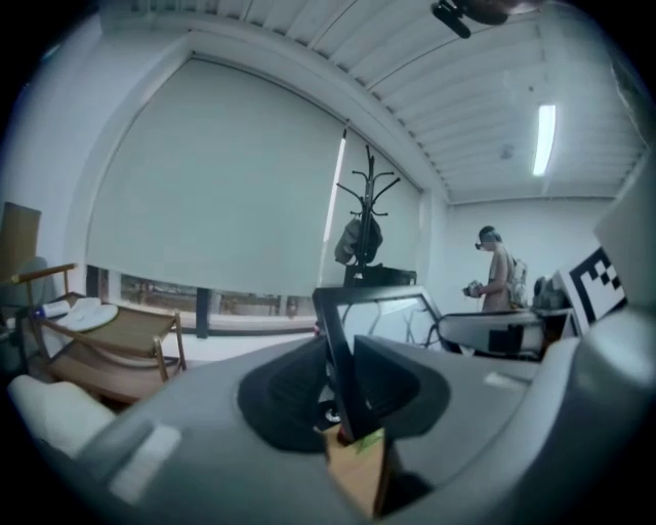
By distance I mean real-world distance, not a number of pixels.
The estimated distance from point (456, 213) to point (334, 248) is 279.9 centimetres.
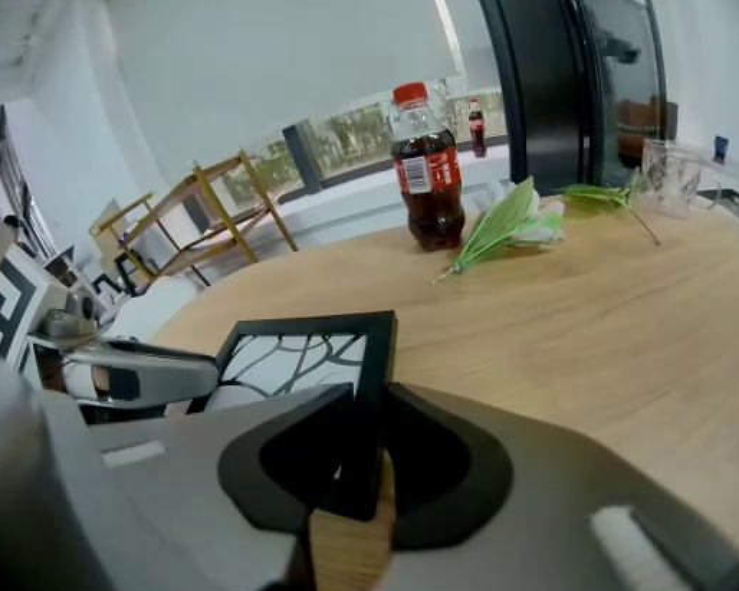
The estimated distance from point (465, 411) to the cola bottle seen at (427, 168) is 17.1 centimetres.
